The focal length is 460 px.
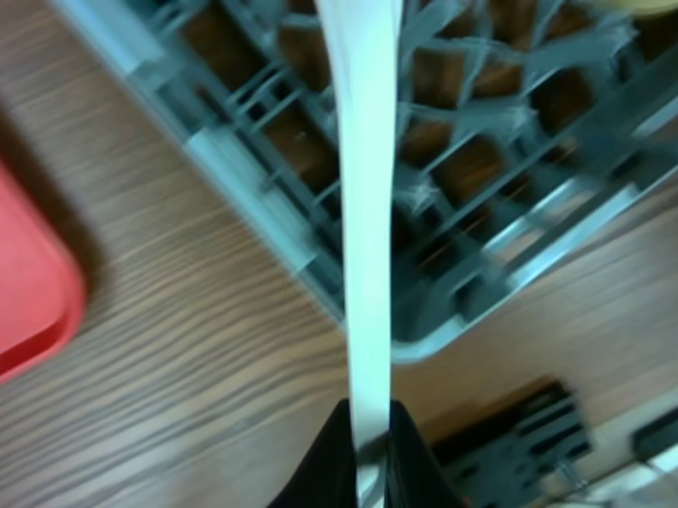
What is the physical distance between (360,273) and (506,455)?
30.4 cm

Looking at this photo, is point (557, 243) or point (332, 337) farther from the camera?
point (332, 337)

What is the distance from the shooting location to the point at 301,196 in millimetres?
276

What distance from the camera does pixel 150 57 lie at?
179 millimetres

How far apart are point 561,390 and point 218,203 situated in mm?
278

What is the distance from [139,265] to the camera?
29.1 centimetres

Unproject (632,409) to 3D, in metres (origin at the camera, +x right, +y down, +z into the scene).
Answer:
(0.234, 0.125, 0.350)

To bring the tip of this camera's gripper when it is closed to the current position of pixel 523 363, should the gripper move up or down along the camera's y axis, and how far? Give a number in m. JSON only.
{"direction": "down", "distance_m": 0.046}

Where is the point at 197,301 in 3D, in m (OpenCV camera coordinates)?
(-0.090, 0.030, 0.300)

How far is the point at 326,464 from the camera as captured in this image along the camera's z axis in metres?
0.07

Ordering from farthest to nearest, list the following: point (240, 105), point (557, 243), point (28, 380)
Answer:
point (28, 380), point (240, 105), point (557, 243)

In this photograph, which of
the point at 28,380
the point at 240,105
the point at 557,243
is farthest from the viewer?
the point at 28,380

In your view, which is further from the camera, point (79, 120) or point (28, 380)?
point (28, 380)

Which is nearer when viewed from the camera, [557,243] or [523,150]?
[557,243]

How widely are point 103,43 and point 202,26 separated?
0.10m

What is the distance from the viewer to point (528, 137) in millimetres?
274

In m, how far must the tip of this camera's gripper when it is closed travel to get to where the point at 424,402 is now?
0.26

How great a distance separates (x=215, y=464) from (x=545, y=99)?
1.097 feet

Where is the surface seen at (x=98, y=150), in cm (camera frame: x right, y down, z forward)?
(-13.8, -6.0, 27.0)

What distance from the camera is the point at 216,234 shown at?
0.29m

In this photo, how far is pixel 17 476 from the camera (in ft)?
1.07

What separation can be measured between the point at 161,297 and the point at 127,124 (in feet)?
0.35

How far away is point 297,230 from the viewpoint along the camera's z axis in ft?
0.64

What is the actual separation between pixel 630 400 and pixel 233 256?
12.70 inches

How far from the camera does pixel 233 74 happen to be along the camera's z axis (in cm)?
26.0

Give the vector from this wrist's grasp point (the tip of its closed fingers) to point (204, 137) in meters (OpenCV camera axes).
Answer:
(-0.056, -0.078, 0.080)

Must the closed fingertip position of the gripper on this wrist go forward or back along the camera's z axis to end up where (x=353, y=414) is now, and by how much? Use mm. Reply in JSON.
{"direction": "back", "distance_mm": 20}
